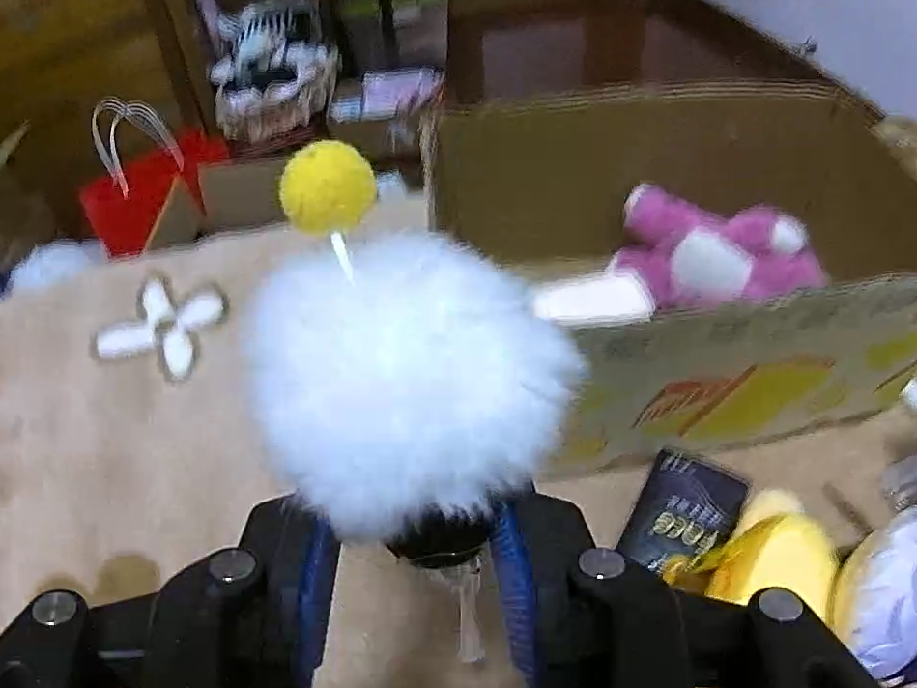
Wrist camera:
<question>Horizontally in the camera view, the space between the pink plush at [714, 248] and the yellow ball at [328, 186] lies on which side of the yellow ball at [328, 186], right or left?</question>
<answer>right</answer>
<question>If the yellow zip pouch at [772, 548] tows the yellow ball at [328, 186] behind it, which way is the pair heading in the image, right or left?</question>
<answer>right</answer>
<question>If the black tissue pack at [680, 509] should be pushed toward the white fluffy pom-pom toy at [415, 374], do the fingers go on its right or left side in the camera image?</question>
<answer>right</answer>
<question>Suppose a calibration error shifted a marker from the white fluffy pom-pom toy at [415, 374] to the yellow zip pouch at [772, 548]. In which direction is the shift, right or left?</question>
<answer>right</answer>
